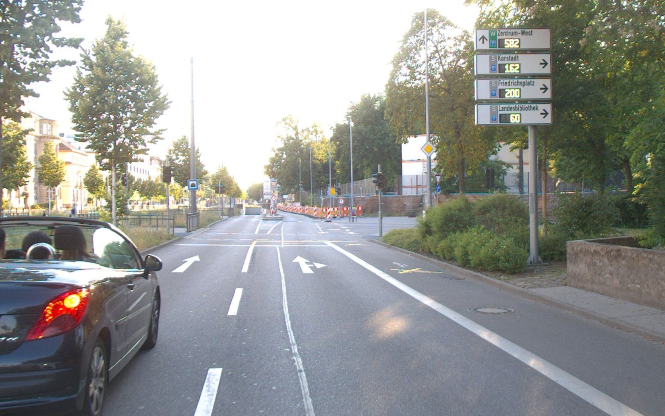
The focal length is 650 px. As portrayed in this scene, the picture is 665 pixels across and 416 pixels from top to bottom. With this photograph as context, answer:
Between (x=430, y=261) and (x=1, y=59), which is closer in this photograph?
(x=1, y=59)

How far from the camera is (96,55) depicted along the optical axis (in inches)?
867

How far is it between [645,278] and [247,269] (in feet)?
30.2

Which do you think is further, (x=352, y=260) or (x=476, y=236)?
(x=352, y=260)

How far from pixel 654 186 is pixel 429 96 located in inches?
613

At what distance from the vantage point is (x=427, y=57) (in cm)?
2555

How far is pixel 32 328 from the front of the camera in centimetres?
363

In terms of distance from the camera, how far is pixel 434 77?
90.6 ft

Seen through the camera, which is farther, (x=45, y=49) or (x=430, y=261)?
(x=430, y=261)

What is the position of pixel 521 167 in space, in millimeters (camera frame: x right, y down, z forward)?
(22506, -4617, 76375)

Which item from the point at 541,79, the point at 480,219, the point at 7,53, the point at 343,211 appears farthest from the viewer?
the point at 343,211

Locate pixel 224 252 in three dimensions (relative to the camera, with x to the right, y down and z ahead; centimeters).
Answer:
(-344, 136, 2107)

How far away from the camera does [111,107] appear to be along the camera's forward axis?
21.1m

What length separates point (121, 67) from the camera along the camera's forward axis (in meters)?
21.6

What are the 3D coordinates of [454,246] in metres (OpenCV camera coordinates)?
(3.28, 1.00, 17.32)

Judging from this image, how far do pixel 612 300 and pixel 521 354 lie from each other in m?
3.84

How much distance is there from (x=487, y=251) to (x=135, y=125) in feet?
42.0

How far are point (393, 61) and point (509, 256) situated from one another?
14.2 metres

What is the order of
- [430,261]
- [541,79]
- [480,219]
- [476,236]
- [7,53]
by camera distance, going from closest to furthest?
[7,53] → [541,79] → [476,236] → [430,261] → [480,219]

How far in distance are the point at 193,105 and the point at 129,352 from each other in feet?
116

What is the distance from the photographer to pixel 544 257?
648 inches

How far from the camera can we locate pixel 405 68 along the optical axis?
2600cm

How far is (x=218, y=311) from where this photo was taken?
939cm
